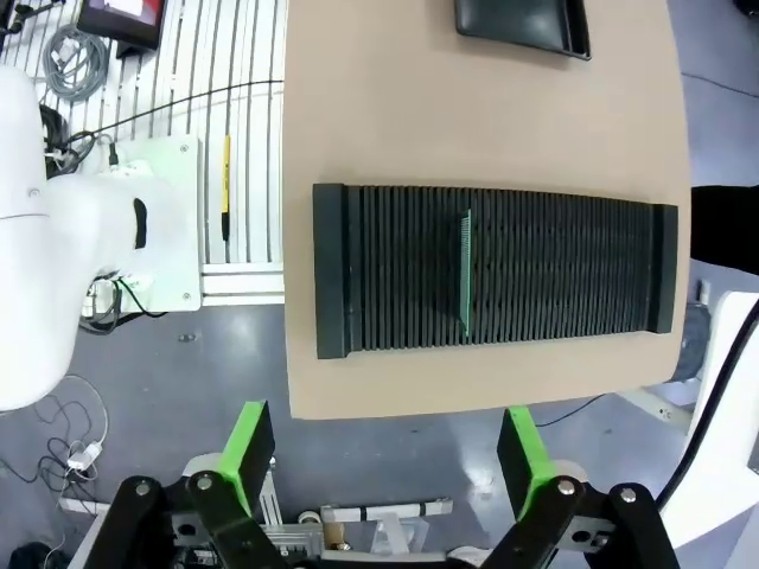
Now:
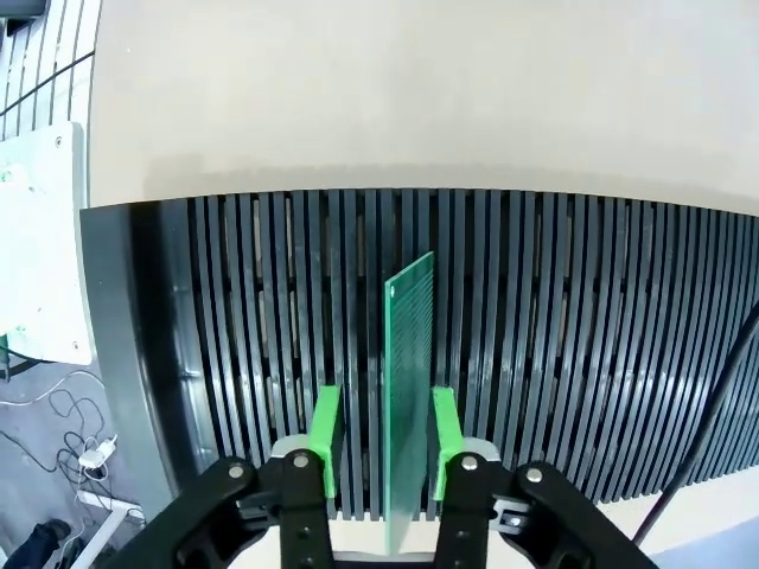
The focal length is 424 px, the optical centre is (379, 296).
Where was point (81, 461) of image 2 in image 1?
[69, 464]
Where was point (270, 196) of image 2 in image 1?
[399, 188]
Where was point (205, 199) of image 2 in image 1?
[368, 188]
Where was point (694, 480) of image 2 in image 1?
[593, 334]
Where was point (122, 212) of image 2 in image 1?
[340, 188]
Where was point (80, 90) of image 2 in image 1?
[200, 114]
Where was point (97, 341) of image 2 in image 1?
[315, 248]
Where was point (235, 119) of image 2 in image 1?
[372, 152]
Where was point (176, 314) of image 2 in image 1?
[350, 238]
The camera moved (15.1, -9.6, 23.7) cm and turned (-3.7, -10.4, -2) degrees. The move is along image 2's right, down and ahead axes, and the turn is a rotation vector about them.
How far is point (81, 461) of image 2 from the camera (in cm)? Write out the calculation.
Same point in image 1: (69, 464)
Lens distortion: too large to triangulate
Depth ~ 123.0 cm
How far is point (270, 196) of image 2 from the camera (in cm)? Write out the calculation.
Same point in image 1: (399, 188)
Lens distortion: small
With the camera's turn undone = (399, 188) rotated by (3.7, 10.4, 2) degrees = (483, 157)
Parallax in x = 483 - 270 = 213 px
Pixels from centre = 483 - 379 = 104 px
Depth = (focal length * move right - pixels from centre * move ahead) / parallax = (424 * 15.1 - 104 * 23.7) / 213 = (6402.4 - 2464.8) / 213 = 3937.6 / 213 = 18.5 cm
